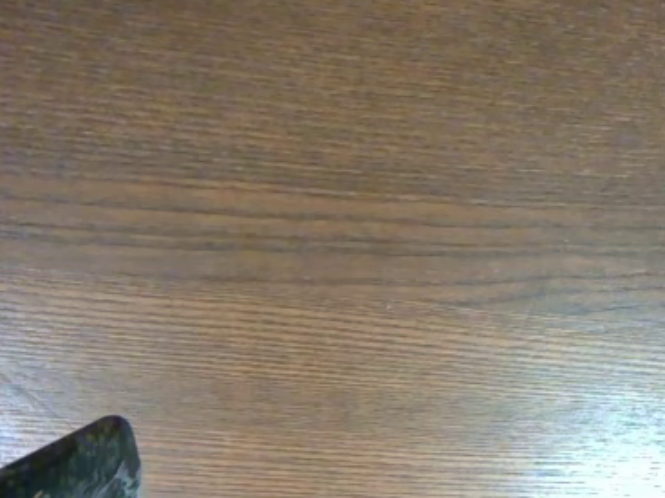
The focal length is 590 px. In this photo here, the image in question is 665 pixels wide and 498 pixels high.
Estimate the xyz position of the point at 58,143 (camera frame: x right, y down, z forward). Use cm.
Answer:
(-7.9, -3.1, 18.8)

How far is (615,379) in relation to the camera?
196 millimetres

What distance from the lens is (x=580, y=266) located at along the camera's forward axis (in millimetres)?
189

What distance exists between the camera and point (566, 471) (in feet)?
0.67

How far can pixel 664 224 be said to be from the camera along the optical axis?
0.606 ft

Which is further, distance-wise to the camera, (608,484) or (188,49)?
(608,484)

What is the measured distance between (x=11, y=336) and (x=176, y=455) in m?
0.06

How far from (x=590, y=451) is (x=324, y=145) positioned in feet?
0.47

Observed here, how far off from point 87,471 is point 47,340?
126mm

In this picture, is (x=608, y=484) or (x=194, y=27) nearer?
(x=194, y=27)

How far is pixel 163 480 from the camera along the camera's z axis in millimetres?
209

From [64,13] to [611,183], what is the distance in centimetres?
17.3

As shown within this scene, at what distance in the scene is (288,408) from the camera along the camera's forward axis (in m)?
0.20

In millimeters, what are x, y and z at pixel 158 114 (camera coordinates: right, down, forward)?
(-50, -40, 185)

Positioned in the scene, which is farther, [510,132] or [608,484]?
[608,484]

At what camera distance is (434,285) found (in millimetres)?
192

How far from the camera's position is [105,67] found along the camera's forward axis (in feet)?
0.60

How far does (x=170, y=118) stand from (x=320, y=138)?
4.4 centimetres

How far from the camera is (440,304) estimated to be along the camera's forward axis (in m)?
0.19

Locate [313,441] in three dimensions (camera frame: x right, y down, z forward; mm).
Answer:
(-6, 66, 204)

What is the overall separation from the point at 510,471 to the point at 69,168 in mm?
176
